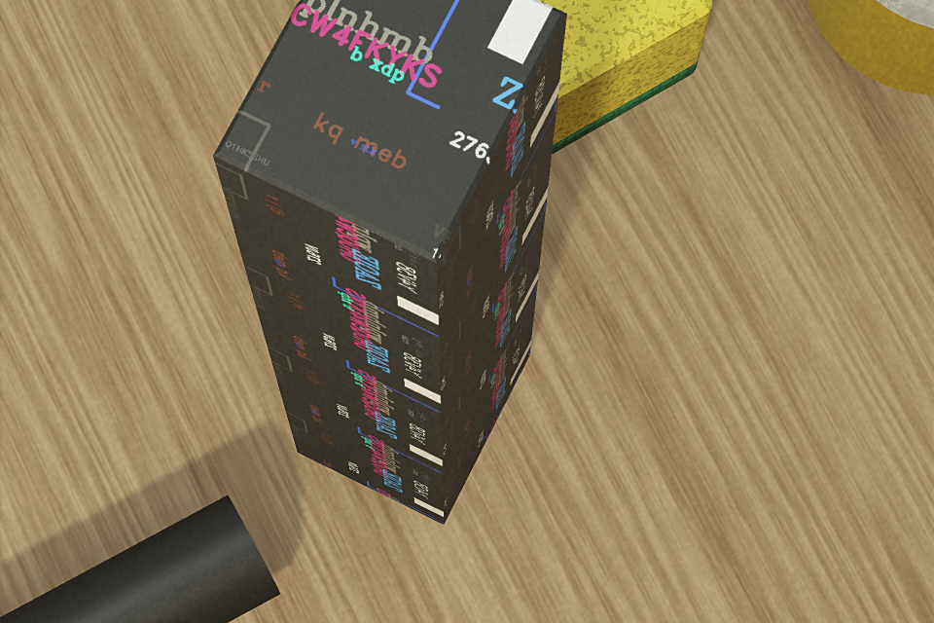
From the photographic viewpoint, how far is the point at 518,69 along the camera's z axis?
38.4 centimetres

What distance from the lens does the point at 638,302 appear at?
59.2 cm

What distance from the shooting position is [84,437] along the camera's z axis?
583 mm

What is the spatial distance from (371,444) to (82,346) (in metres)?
0.09

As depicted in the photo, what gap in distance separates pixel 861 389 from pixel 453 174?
0.755 feet

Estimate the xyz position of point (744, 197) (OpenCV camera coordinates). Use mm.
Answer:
(64, -26, 599)

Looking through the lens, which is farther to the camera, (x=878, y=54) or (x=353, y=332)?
(x=878, y=54)

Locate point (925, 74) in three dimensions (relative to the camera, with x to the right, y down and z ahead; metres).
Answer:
(0.105, -0.054, 0.594)

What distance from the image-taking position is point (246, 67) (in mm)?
607

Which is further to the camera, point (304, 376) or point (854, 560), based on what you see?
point (854, 560)

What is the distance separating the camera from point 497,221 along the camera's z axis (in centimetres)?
42.1

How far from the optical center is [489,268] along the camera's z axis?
0.44m

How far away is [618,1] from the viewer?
567 millimetres

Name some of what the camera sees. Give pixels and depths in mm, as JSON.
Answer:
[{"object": "box", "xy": [397, 226], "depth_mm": 377}]

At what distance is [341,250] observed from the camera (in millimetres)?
396

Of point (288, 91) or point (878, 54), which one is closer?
point (288, 91)

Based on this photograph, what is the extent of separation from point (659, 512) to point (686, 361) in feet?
0.12

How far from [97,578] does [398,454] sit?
75mm
